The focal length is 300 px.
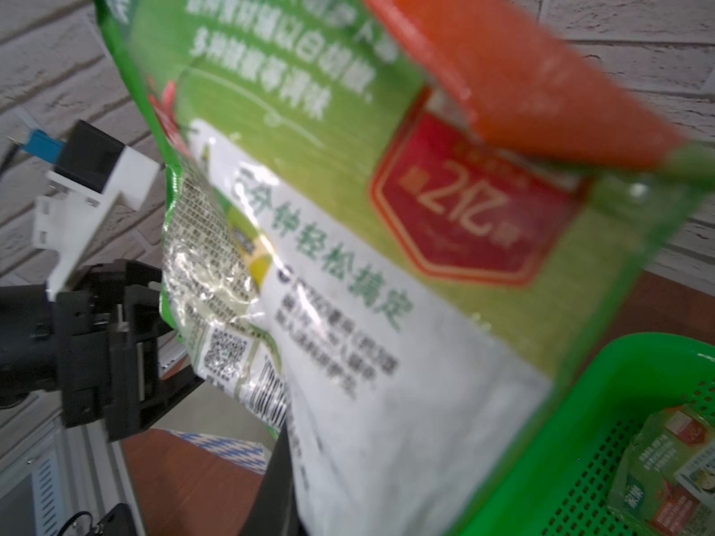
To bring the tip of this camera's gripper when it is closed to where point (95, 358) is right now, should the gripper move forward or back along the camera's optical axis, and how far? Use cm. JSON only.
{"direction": "forward", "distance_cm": 4.4}

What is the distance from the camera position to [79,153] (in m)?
0.145

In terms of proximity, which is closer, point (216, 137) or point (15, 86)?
point (216, 137)

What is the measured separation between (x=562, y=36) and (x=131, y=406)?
1.860ft

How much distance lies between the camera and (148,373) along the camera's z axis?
5.62 inches

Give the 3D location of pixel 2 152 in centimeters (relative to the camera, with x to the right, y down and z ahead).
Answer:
(-40.6, -12.4, 28.8)

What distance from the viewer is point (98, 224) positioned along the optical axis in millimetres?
151

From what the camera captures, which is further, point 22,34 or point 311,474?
point 22,34

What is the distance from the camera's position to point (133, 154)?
0.525 feet

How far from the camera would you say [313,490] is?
0.051 m

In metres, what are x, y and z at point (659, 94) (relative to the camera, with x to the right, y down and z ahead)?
(0.336, -0.183, 0.390)

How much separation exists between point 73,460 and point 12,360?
18.19 inches

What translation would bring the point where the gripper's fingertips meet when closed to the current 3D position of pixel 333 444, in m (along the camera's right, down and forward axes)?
(0.009, -0.020, -0.042)

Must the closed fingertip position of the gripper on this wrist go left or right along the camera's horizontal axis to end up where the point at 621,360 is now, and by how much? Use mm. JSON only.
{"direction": "right", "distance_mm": 261}

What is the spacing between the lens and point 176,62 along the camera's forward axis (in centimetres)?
5.2

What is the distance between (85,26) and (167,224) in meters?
0.404

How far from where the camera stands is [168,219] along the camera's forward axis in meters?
0.094

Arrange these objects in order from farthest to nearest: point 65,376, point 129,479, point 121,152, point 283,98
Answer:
point 129,479 → point 121,152 → point 65,376 → point 283,98

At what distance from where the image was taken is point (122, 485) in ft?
1.273

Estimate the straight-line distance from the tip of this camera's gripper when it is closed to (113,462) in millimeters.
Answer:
521

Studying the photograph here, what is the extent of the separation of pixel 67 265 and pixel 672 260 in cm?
67.8

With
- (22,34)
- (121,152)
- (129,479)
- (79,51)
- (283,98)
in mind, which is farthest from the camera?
(129,479)

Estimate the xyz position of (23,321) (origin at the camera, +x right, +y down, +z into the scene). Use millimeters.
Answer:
(-169, 26, 130)

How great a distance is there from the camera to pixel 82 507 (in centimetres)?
37.7

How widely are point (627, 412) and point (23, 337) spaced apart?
20.52 inches

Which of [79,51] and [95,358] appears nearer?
[95,358]

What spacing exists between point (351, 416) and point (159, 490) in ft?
1.638
